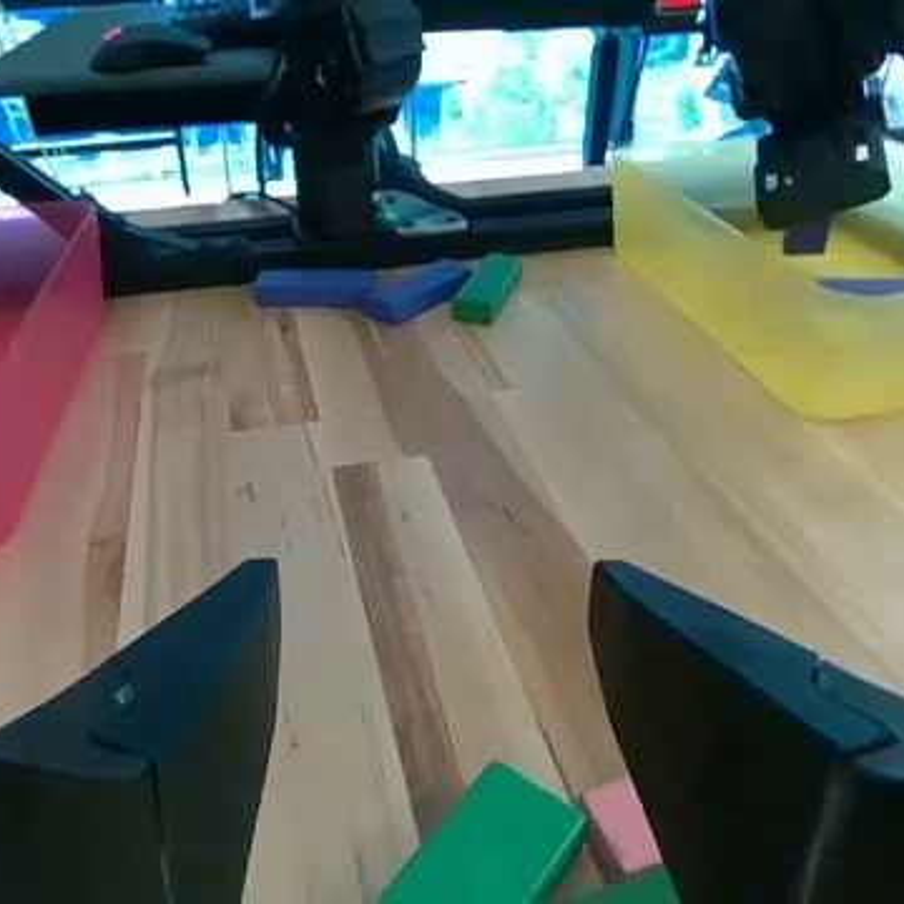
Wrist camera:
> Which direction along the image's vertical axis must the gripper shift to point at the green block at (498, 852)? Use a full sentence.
In the gripper's camera frame, the direction toward the green block at (498, 852) is down.
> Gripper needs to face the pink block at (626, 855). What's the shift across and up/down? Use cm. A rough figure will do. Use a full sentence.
Centering the claw on the pink block at (626, 855) means moving it 5 centimetres right and 11 centimetres down.
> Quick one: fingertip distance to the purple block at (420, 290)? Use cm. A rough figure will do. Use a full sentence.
The gap from the gripper tips to the purple block at (420, 290) is around 40 centimetres.
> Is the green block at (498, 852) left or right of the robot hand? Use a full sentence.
To grasp the green block at (498, 852), the jaws have to slide right.
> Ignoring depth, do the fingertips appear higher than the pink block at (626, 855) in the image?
Yes.
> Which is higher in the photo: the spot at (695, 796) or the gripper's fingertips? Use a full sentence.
In the photo, the gripper's fingertips appear higher than the spot at (695, 796).
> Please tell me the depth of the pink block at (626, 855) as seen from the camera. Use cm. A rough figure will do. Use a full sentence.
The pink block at (626, 855) has a depth from the camera of 20 centimetres.
